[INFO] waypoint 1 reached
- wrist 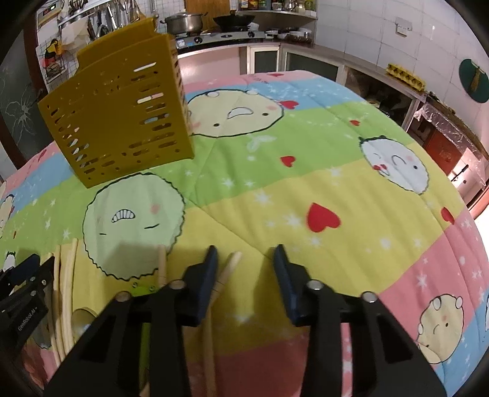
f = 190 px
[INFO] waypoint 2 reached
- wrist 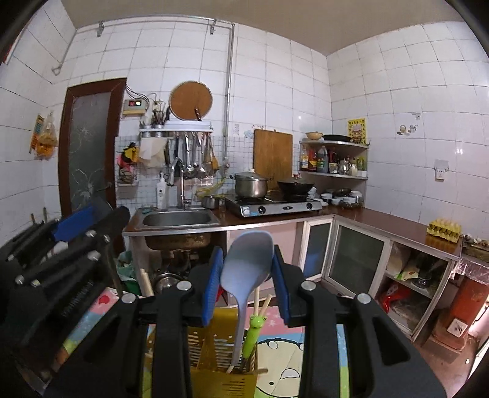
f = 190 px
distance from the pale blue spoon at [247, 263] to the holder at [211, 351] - 9.1 in
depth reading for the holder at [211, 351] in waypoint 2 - 8.5 in
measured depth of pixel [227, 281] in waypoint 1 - 4.5 in
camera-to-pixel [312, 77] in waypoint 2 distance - 71.1 in
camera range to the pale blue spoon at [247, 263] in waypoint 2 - 4.0 in
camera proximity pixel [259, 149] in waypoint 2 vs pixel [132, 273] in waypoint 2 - pixel [132, 273] in waypoint 2
